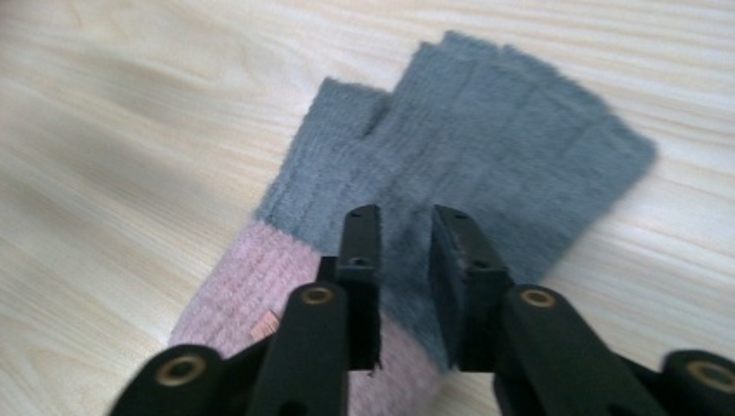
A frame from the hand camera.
Distance of the surface at <520, 179> from camera < 7.3 cm? True or false?

False

How far away from the viewer does the surface at <59, 387> sit?

The surface at <59, 387> is at a depth of 17.6 cm.

In terms of depth, which comes first from the camera: the surface at <188, 44> or the surface at <326, 156>?

Of the surface at <188, 44> and the surface at <326, 156>, the one in front from the camera's view is the surface at <326, 156>.

Tell me the distance from the camera to the surface at <715, 122>.

From the viewpoint of this photo, the surface at <715, 122> is 13.5 cm away.

